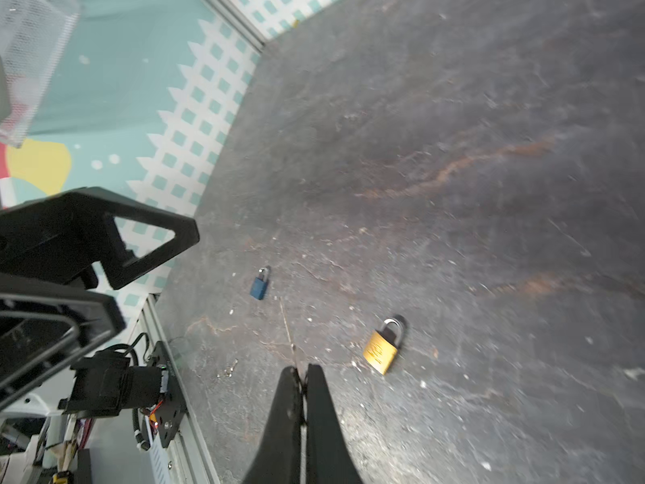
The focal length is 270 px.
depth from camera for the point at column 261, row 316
37.3 centimeters

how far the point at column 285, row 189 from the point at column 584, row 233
33.9 centimeters

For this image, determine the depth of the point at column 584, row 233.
18.6 centimeters

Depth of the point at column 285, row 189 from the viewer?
42.6 centimeters

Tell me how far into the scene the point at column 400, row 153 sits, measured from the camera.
29.8 centimeters

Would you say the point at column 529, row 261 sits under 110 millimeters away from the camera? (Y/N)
N

